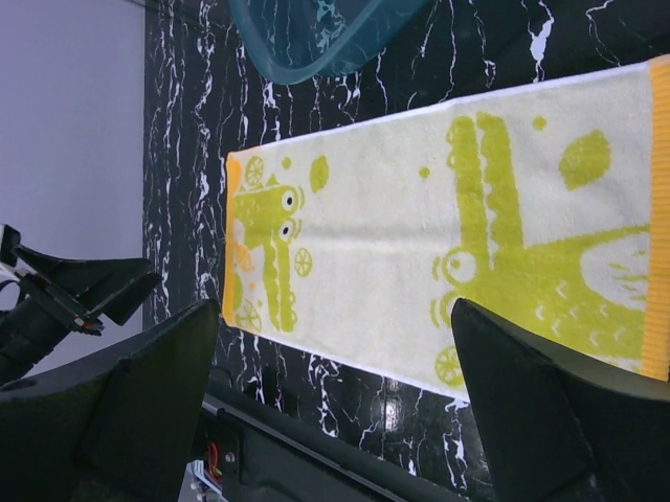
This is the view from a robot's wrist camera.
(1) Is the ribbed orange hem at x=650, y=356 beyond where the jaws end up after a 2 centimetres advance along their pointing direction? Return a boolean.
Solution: true
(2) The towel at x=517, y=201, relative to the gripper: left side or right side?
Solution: right
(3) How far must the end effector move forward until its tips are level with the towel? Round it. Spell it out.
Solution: fourteen centimetres
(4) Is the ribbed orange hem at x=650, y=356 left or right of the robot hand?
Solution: right
